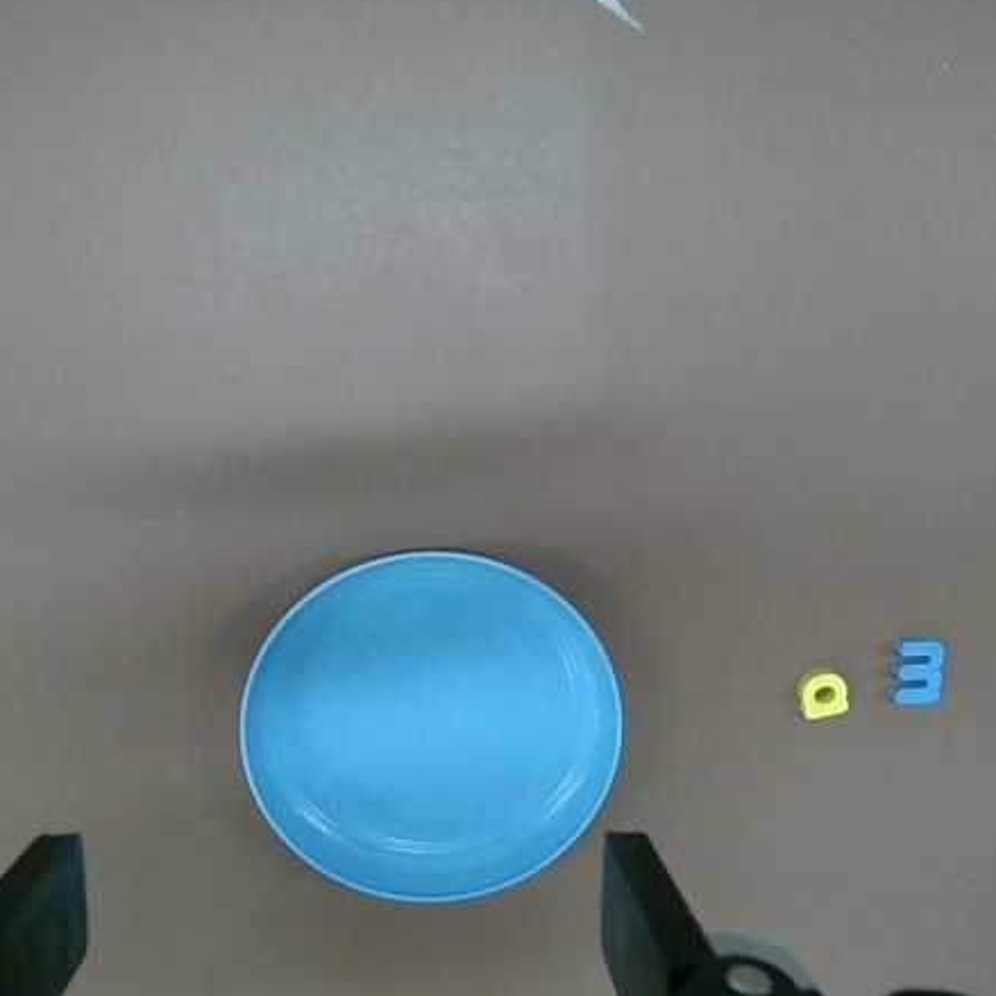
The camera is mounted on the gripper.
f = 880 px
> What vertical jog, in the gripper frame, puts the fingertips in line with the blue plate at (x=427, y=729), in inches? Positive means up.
-3.0
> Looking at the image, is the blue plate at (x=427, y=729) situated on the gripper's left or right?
right
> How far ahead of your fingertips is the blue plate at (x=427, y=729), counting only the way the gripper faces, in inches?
12.0
